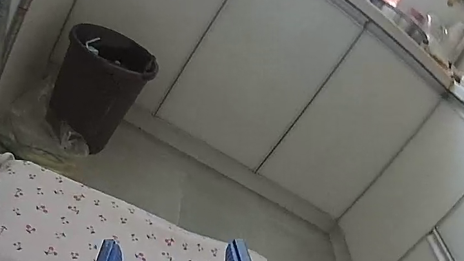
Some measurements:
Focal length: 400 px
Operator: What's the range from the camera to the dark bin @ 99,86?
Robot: 96.3 centimetres.
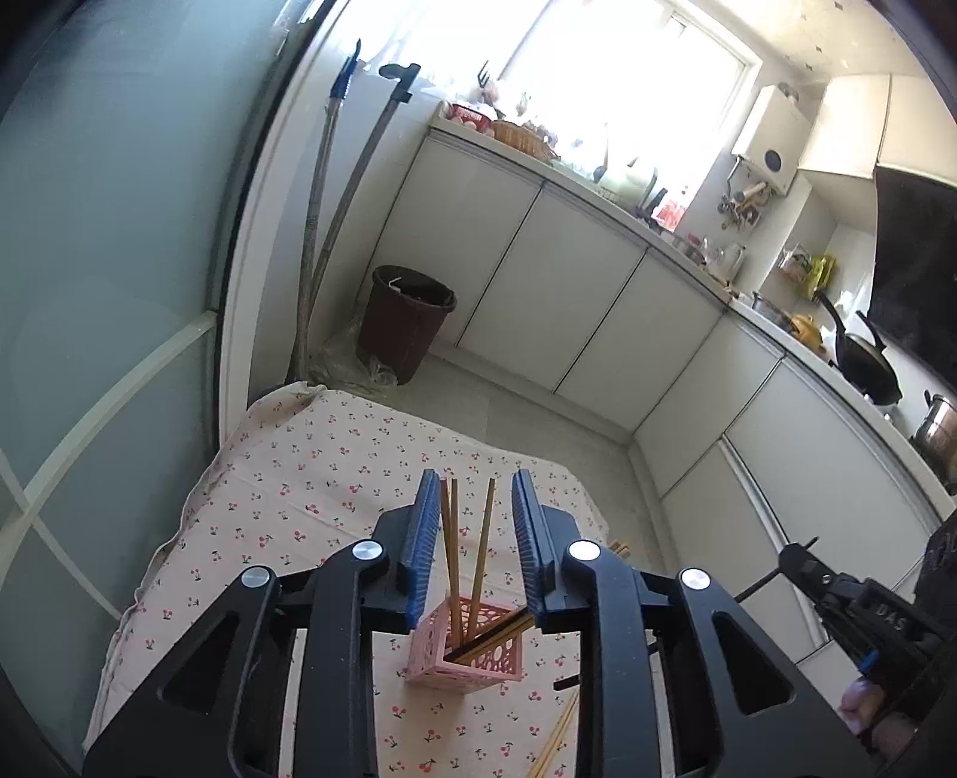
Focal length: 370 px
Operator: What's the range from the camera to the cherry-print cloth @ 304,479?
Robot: 41.5 centimetres.
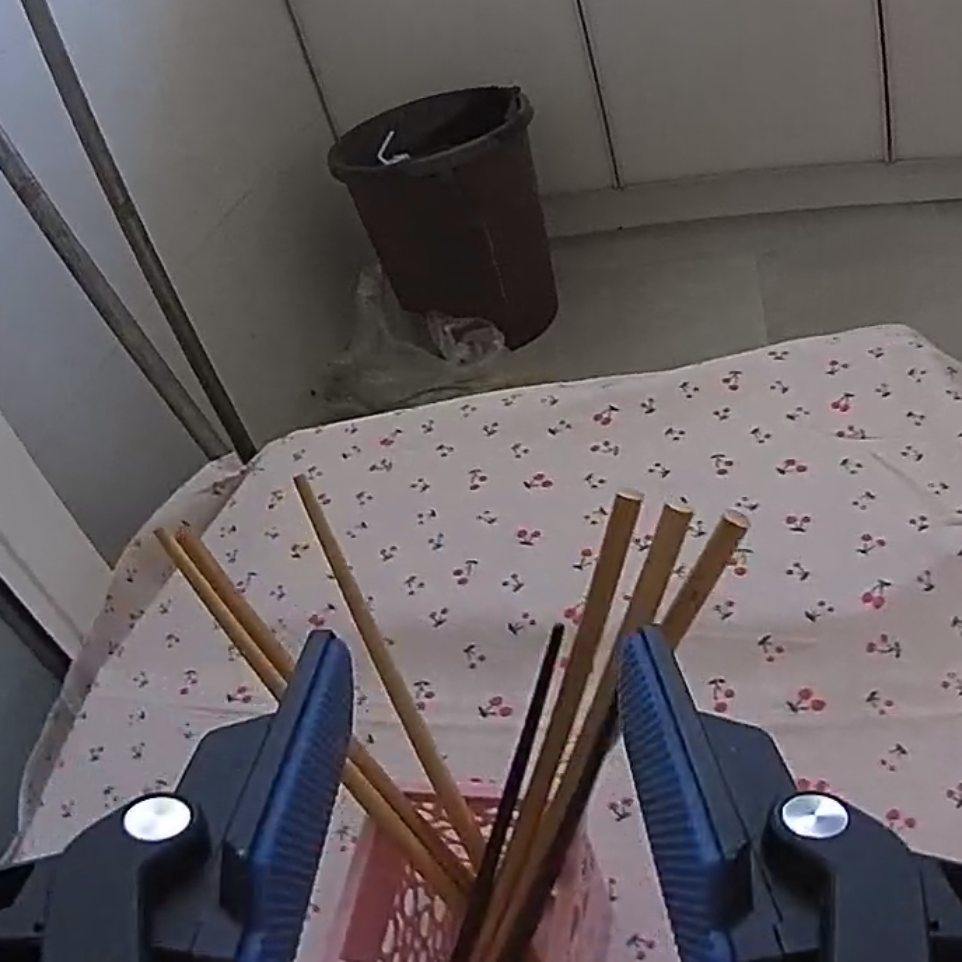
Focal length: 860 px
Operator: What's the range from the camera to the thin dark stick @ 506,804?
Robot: 25.1 centimetres.
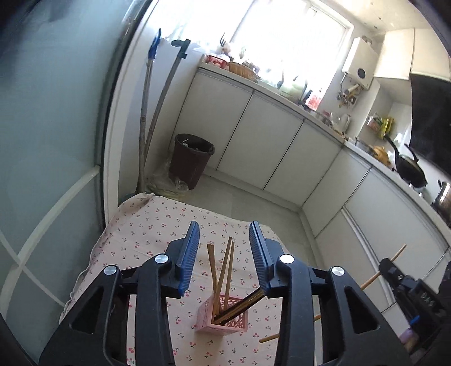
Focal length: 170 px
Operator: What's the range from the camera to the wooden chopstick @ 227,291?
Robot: 27.5 centimetres.
